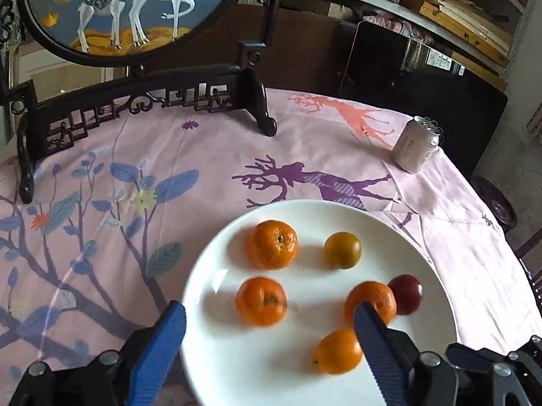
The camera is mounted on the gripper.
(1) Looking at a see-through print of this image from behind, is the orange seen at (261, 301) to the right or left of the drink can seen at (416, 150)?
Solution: right
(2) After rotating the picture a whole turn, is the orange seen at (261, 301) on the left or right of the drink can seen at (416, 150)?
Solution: left
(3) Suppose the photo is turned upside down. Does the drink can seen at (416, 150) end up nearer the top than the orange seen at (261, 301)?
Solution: no
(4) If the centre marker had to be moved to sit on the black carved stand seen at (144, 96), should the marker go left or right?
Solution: left
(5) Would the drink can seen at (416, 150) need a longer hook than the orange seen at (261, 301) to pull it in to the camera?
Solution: yes
